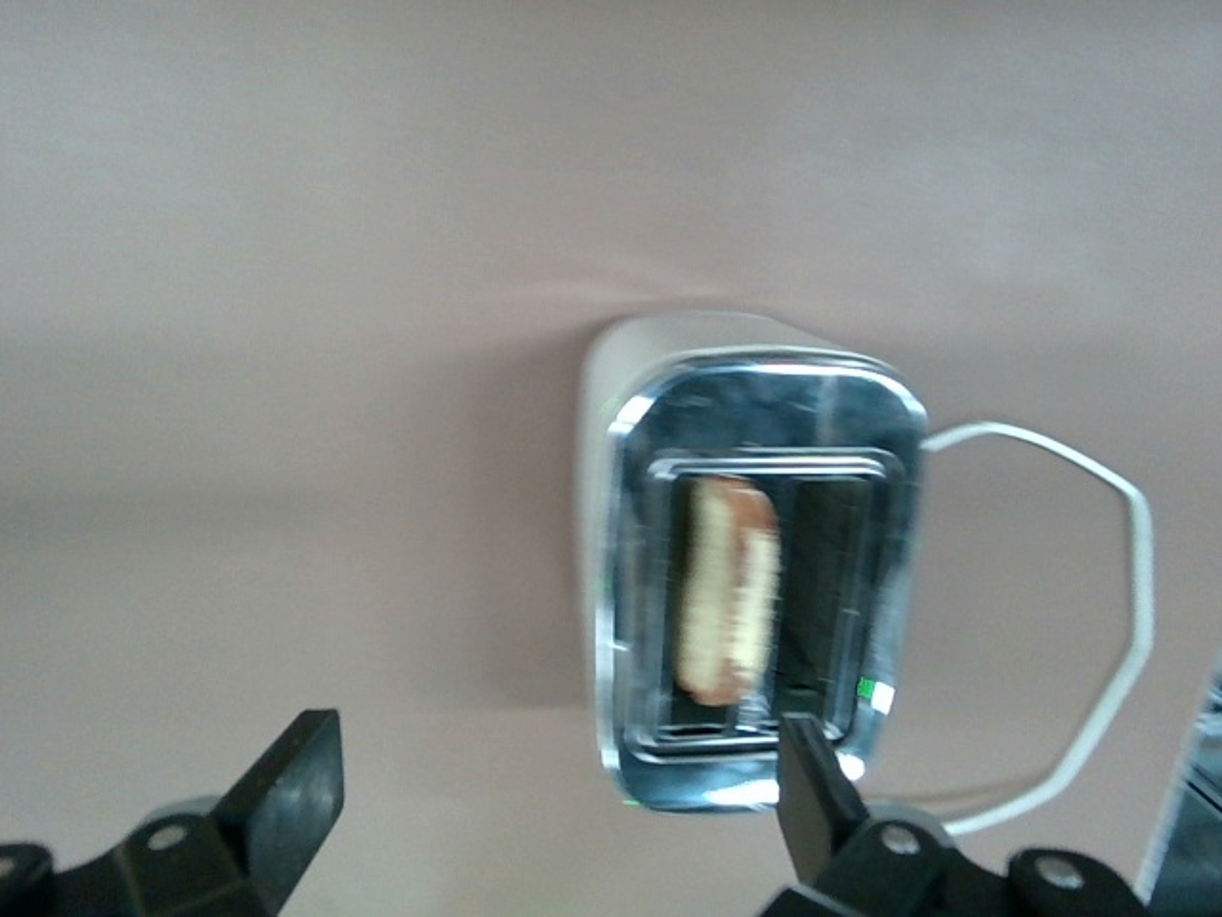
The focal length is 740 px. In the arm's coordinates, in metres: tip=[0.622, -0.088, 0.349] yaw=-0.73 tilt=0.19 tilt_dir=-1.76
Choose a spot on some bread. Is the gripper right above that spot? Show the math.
Bread: at (728, 581)
Spot straight below the gripper: (541, 408)
Error right in the picture ≈ 0.078 m
Error up in the picture ≈ -0.040 m
Picture right, in the arm's axes = (cos(yaw), sin(yaw)) = (cos(-0.73), sin(-0.73)) = (0.745, -0.667)
Picture up, in the arm's axes = (-sin(yaw), cos(yaw)) = (0.667, 0.745)
Move = error right · picture right + error up · picture up = 0.078 · (0.745, -0.667) + (-0.040) · (0.667, 0.745) = (0.031, -0.082) m
Goal = tip + move = (0.622, -0.088) + (0.031, -0.082) = (0.653, -0.170) m
Length of the move = √(0.031² + (-0.082)²) = 0.088 m
Lined up (within 0.02 m)? 0.088 ≥ 0.02, so no
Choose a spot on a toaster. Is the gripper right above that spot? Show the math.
Toaster: at (762, 390)
Spot straight below the gripper: (541, 408)
Error right in the picture ≈ 0.094 m
Error up in the picture ≈ 0.043 m
Picture right, in the arm's axes = (cos(yaw), sin(yaw)) = (cos(-0.73), sin(-0.73)) = (0.745, -0.667)
Picture up, in the arm's axes = (-sin(yaw), cos(yaw)) = (0.667, 0.745)
Move = error right · picture right + error up · picture up = 0.094 · (0.745, -0.667) + 0.043 · (0.667, 0.745) = (0.099, -0.031) m
Goal = tip + move = (0.622, -0.088) + (0.099, -0.031) = (0.721, -0.119) m
Length of the move = √(0.099² + (-0.031)²) = 0.104 m
Lined up (within 0.02 m)? 0.104 ≥ 0.02, so no
